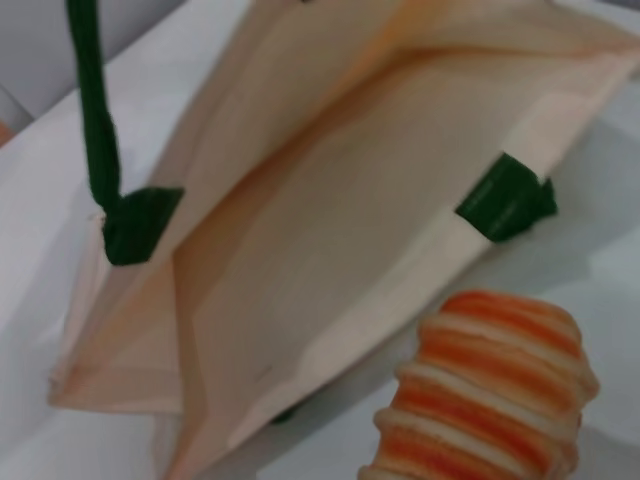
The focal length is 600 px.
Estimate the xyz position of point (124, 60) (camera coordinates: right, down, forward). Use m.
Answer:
(-0.246, -0.220, 0.744)

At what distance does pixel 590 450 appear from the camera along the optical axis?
259 mm

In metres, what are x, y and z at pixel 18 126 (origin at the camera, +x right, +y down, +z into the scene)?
(-0.375, -0.140, 0.744)

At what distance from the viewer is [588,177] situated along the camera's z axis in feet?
1.11

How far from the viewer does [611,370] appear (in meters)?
0.27

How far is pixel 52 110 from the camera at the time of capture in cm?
74.6

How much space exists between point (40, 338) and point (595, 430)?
0.41 m

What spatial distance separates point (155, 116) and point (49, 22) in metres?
0.22

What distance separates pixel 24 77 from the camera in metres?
0.72

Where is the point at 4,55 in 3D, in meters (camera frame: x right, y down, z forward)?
(-0.370, -0.214, 0.701)

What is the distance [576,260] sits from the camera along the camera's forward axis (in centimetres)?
30.7

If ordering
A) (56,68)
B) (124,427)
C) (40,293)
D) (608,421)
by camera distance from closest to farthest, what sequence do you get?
(608,421) < (124,427) < (40,293) < (56,68)

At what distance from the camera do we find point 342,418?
0.33 metres

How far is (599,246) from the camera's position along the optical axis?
308 millimetres

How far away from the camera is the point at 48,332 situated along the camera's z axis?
0.49 m

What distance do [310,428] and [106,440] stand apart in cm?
15.1

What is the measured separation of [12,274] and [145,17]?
36.8cm

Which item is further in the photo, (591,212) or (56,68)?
(56,68)

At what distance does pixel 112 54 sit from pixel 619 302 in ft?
2.21

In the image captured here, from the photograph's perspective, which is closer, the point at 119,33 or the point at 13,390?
the point at 13,390

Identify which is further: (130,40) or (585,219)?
(130,40)

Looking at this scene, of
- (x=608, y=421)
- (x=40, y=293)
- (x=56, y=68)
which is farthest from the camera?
(x=56, y=68)

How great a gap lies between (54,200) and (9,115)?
0.19 m
